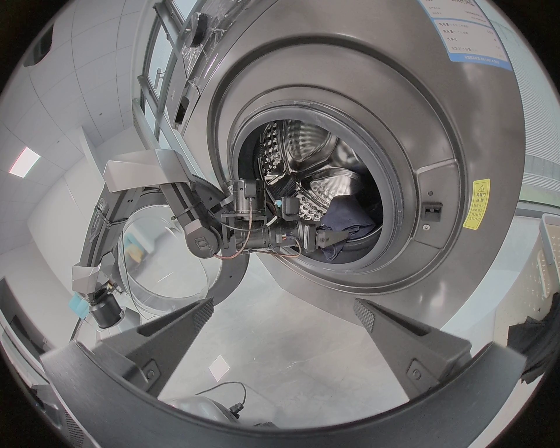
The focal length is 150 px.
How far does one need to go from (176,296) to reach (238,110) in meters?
0.522

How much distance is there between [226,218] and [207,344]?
74.3 centimetres

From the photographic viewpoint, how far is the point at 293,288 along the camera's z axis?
55.6 cm

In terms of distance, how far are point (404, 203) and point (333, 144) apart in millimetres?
343

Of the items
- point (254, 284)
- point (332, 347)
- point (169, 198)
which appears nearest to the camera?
point (169, 198)

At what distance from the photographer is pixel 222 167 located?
1.074 feet

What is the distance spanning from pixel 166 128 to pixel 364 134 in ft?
9.324

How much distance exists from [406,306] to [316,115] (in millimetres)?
341

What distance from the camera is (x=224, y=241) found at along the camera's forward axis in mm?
230

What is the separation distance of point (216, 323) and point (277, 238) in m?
0.726

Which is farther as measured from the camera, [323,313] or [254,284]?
[254,284]

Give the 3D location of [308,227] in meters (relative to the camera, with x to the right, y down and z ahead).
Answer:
(0.045, 0.006, 0.238)

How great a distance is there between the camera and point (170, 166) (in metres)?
0.185

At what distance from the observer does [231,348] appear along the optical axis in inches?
20.32

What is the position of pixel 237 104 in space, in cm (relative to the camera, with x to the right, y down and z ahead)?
(-6.3, -17.8, 18.5)

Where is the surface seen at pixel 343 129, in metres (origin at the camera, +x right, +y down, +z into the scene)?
(0.062, -0.092, 0.126)

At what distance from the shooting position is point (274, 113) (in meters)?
0.158

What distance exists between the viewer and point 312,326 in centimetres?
47.9

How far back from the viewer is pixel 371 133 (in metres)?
0.116

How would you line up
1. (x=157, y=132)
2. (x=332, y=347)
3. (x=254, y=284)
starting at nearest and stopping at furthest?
1. (x=332, y=347)
2. (x=254, y=284)
3. (x=157, y=132)

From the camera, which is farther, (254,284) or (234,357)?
(254,284)

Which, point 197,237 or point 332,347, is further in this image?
point 332,347

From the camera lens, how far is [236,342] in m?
0.533
